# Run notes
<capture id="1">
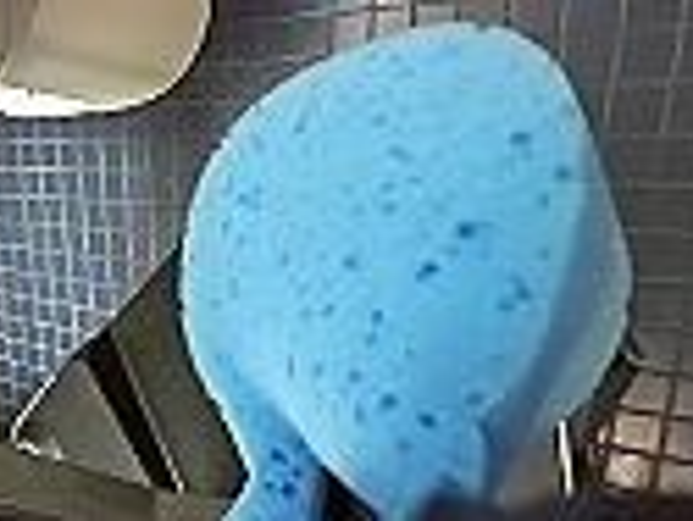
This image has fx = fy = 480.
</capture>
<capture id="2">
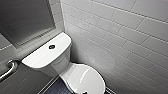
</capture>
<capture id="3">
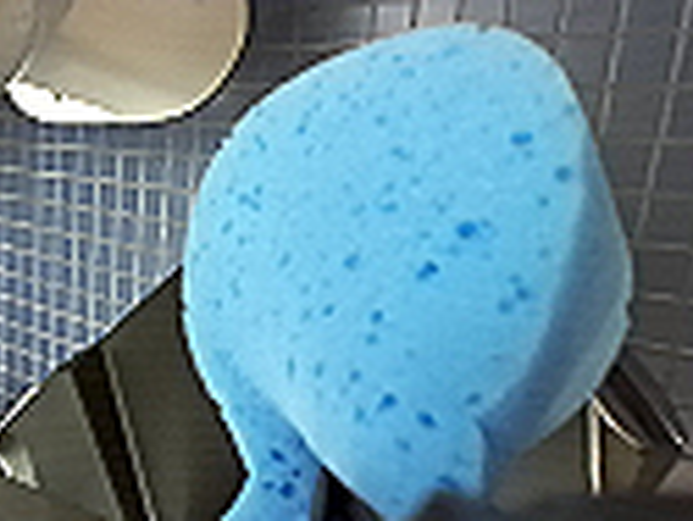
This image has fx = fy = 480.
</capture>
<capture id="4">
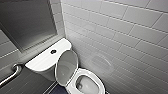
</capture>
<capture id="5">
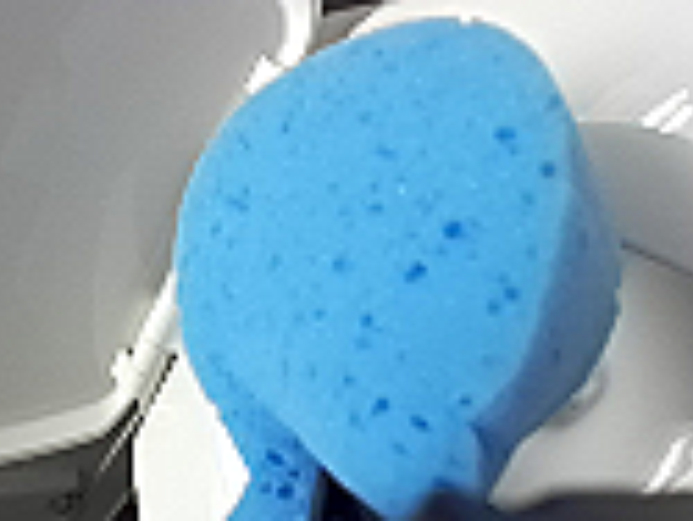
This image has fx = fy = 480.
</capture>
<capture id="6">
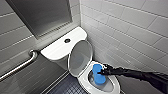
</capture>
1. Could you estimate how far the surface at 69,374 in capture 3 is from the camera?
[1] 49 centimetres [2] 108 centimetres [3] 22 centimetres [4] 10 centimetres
1
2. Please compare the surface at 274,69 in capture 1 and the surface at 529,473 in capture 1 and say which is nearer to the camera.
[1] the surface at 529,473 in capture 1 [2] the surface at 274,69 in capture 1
1
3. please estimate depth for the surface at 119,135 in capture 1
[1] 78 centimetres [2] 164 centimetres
1
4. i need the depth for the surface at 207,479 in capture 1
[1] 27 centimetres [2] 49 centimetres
2
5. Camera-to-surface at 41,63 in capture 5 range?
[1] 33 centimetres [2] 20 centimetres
2
